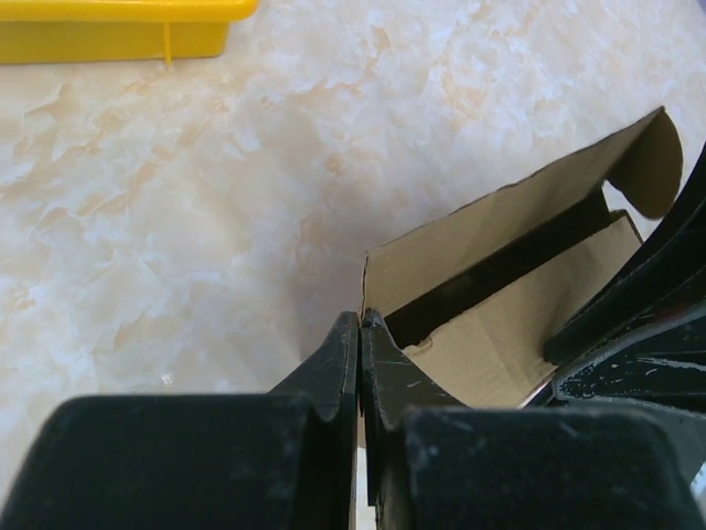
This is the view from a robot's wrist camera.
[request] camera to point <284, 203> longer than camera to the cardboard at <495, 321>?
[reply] yep
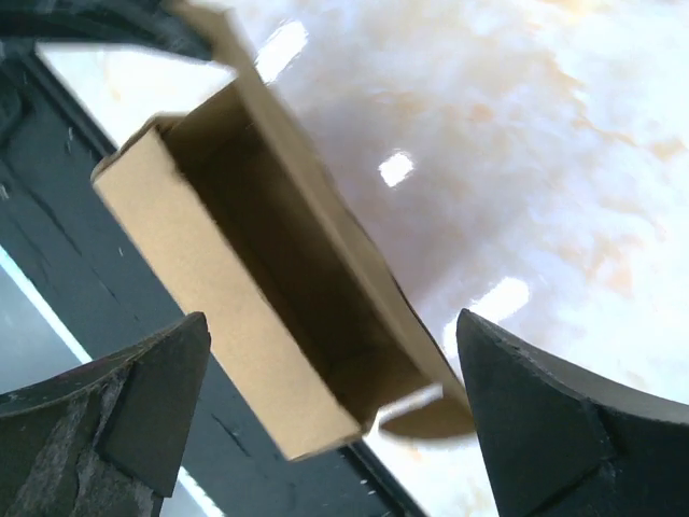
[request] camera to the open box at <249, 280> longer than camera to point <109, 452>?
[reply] yep
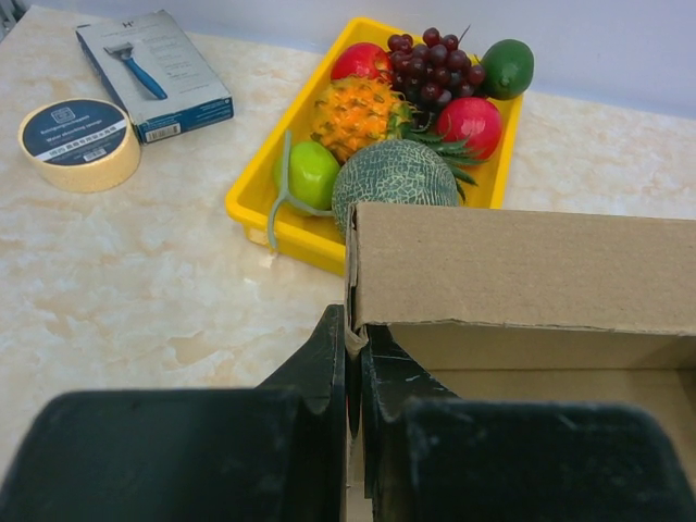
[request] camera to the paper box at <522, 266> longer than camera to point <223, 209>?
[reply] nope
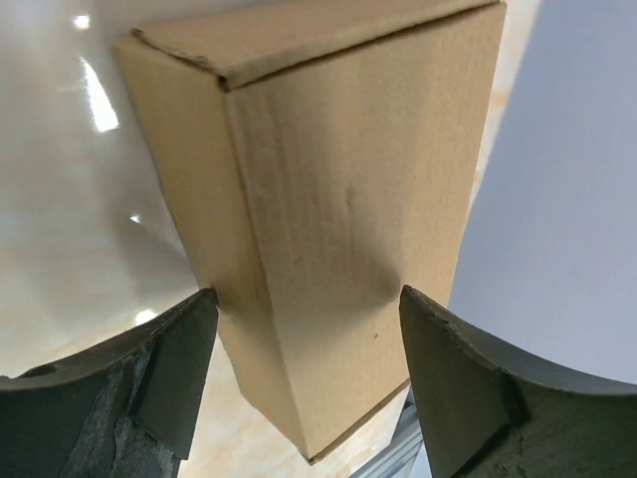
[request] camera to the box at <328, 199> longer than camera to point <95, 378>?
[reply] yep
